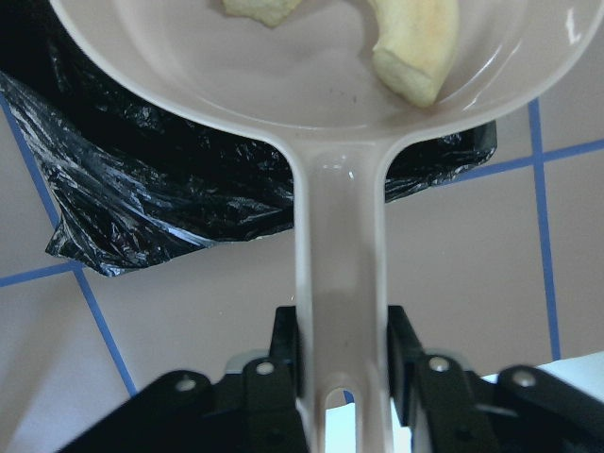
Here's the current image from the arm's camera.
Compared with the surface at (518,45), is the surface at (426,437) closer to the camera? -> yes
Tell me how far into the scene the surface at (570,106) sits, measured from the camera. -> about 41 cm
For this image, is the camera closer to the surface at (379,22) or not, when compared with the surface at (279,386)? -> no
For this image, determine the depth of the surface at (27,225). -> about 43 cm
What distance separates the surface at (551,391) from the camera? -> about 10 cm
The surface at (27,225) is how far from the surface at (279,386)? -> about 43 cm
